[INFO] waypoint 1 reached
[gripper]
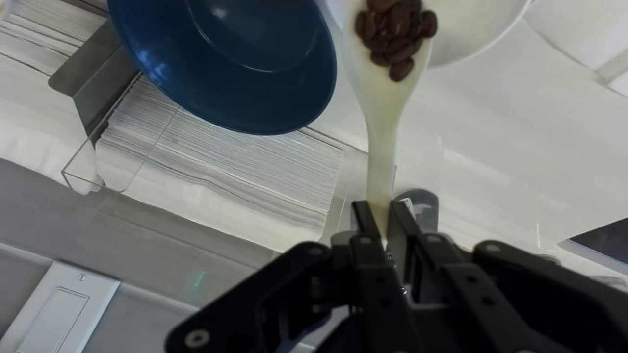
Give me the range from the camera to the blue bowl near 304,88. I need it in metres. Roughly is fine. 0.32 m.
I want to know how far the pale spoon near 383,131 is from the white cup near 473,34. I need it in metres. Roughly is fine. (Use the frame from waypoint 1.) 0.06 m.
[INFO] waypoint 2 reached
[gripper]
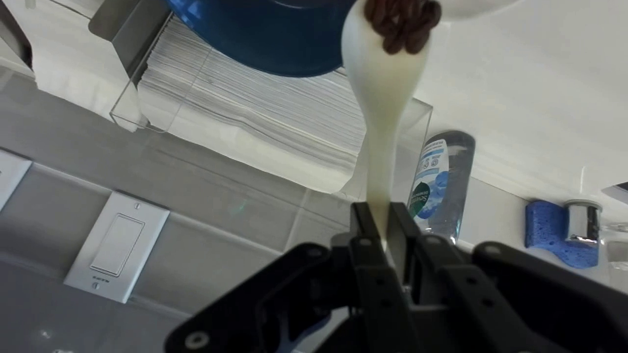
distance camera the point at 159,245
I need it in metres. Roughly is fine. 0.42 m.
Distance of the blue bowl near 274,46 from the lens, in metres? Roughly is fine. 0.34 m.
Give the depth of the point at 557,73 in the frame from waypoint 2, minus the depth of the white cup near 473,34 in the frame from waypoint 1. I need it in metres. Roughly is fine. 0.16 m.
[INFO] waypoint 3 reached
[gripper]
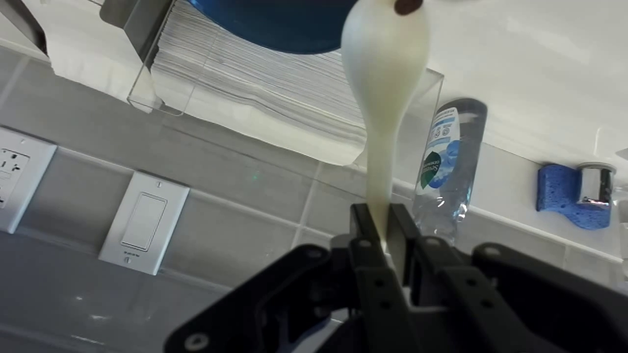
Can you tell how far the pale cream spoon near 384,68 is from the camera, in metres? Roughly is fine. 0.17 m.
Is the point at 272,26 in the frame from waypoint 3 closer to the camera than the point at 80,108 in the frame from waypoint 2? Yes.
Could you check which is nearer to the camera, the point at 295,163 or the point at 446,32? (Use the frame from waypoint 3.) The point at 446,32.
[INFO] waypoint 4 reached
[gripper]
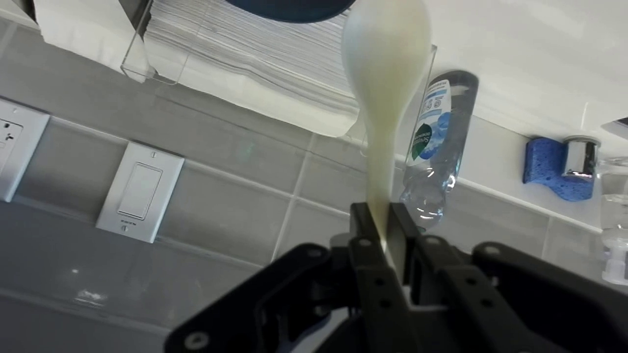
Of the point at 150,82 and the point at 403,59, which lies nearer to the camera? The point at 403,59.
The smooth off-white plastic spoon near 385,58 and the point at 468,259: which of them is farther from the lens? The smooth off-white plastic spoon near 385,58.
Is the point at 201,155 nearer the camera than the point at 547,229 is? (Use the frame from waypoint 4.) Yes.
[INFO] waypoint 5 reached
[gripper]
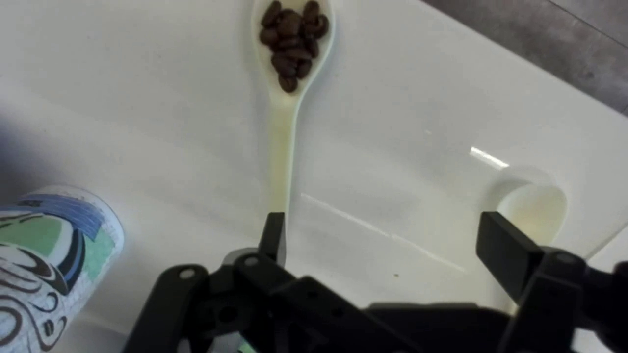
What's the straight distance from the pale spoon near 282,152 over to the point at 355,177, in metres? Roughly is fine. 0.04 m.
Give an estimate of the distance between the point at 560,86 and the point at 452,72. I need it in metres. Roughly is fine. 0.05 m.
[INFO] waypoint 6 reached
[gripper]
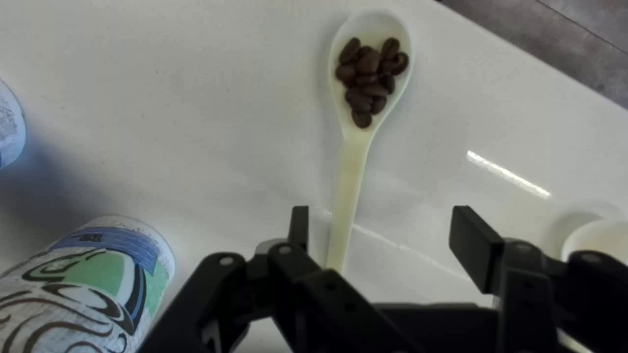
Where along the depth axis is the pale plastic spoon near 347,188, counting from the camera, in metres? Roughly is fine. 0.19 m.
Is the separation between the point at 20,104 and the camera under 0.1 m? No.
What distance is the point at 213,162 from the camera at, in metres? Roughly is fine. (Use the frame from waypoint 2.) 0.47 m.
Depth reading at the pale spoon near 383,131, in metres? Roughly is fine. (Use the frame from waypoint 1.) 0.17 m.
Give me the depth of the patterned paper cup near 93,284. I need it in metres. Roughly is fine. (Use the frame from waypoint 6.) 0.16 m.
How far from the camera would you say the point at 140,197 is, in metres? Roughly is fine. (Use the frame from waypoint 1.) 0.39 m.
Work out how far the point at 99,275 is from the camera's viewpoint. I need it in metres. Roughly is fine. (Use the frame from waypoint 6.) 0.16 m.
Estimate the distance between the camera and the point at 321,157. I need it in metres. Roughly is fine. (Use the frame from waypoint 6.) 0.18 m.
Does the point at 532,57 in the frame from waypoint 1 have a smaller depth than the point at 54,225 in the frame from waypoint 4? Yes.
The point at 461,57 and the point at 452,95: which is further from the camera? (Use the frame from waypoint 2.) The point at 452,95.
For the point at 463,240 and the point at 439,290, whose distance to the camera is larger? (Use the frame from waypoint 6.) The point at 439,290.
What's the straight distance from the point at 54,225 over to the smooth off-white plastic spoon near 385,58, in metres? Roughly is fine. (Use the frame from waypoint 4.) 0.44 m.
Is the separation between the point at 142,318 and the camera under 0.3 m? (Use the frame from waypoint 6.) Yes.
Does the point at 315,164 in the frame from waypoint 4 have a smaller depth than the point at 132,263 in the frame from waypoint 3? No.
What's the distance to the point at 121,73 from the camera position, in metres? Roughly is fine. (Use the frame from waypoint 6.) 0.17 m.
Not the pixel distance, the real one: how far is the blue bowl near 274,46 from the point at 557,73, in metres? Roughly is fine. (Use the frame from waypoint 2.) 0.26 m.
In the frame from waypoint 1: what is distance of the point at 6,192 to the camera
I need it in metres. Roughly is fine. 0.40 m.
